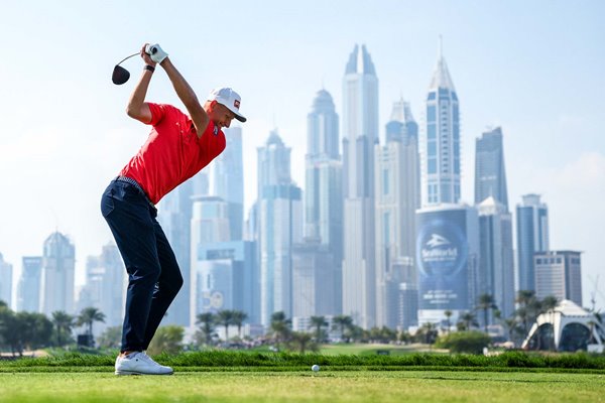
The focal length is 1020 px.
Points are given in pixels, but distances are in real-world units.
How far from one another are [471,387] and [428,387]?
0.36 m

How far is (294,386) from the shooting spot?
688 cm

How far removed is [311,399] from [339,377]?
2.26 m

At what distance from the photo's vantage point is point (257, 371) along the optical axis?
32.7 ft

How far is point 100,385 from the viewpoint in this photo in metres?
7.05

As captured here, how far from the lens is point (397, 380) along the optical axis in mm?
7840

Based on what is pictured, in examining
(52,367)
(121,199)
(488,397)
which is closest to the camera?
(488,397)

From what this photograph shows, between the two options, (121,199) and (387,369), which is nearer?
(121,199)

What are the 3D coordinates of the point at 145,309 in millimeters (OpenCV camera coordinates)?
(-1278, 884, 8328)

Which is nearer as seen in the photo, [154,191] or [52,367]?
[154,191]

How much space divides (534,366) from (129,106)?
6142 mm

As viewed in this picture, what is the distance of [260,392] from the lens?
21.0ft

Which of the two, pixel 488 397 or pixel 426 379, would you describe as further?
pixel 426 379

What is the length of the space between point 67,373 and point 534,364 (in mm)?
5612

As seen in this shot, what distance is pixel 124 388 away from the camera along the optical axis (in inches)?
264

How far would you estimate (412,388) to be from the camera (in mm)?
6961

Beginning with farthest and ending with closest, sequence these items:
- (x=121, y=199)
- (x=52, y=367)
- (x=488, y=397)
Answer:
1. (x=52, y=367)
2. (x=121, y=199)
3. (x=488, y=397)

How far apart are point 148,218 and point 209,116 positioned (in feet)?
3.41

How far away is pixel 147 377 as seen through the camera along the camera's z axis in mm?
7781

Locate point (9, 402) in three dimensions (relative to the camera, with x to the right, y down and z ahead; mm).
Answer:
(-1700, 1167, 5930)

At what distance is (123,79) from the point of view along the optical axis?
8.83 metres

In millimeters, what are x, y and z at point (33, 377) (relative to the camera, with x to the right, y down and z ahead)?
(-2215, 1450, 8422)

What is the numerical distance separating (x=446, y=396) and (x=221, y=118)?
342 cm
